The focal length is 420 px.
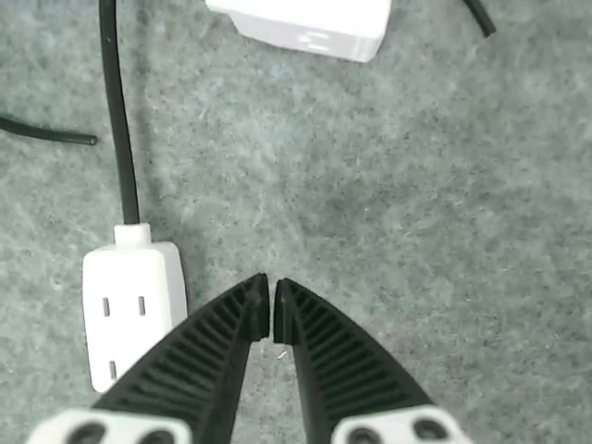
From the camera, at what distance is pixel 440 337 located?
6.08 inches

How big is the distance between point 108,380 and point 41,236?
0.202 feet

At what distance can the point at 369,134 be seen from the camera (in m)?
0.150

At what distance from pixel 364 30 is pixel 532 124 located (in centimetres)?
7.0

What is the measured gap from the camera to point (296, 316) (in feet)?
0.367

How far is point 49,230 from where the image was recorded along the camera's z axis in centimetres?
15.8

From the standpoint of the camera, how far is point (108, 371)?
5.48 inches

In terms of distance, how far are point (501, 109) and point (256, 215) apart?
0.310 feet

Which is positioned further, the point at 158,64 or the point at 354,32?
the point at 158,64

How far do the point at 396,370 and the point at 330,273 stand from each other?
6.6cm

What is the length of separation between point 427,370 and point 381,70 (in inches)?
4.36

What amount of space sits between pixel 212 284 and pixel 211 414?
0.265ft

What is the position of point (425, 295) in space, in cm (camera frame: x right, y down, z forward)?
(4.4, 2.7, 15.4)

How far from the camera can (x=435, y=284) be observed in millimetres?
153

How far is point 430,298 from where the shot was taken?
154 mm

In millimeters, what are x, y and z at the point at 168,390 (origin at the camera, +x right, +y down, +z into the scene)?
(-27, 33, 83)

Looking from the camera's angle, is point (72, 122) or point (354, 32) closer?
point (354, 32)

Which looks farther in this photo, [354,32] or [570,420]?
[570,420]

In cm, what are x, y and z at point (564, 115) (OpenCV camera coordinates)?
(9.0, -3.7, 14.6)

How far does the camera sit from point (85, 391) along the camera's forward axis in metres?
0.163

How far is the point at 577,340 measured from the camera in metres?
0.152
